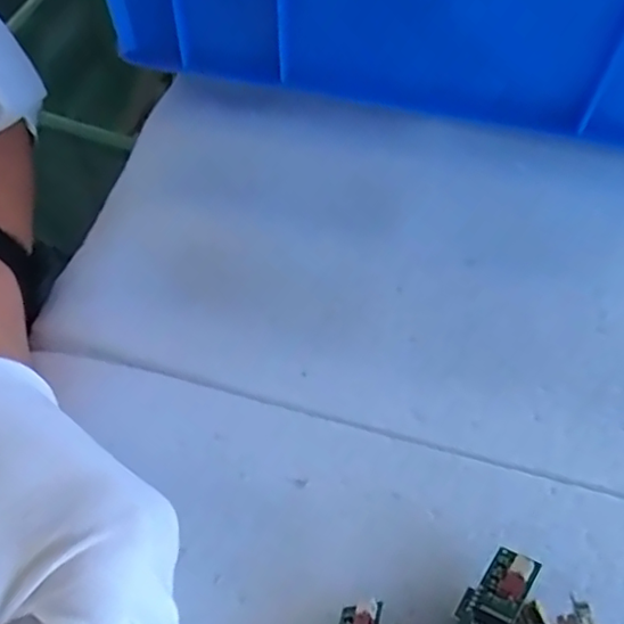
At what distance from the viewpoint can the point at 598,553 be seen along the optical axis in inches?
8.36

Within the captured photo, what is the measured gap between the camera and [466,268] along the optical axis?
27.7 cm

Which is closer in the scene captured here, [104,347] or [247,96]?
[104,347]

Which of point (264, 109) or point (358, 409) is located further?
point (264, 109)

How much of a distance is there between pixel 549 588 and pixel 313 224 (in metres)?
0.17

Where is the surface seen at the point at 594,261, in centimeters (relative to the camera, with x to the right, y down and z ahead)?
(12.4, -2.2, 28.0)

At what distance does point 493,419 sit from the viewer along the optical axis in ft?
0.78

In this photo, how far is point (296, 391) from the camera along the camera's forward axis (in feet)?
0.79

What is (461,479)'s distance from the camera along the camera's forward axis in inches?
8.88

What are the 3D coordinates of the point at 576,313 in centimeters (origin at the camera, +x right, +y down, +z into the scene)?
(11.0, 0.1, 26.6)

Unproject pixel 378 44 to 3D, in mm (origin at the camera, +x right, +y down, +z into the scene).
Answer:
(31, -123, 300)

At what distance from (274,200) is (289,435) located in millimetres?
116

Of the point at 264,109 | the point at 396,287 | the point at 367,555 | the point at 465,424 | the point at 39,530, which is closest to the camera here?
the point at 39,530

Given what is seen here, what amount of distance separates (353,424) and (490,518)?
58 mm

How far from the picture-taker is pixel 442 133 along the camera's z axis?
0.31 meters

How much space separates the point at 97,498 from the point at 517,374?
0.16 metres

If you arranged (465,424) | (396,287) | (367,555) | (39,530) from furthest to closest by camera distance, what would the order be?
(396,287) > (465,424) > (367,555) > (39,530)

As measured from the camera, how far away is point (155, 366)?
0.813ft

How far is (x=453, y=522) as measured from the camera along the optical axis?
0.22 metres

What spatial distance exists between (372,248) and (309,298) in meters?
0.04

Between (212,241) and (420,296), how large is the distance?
0.10 meters

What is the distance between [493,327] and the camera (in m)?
0.26

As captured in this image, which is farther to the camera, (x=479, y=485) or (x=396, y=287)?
(x=396, y=287)
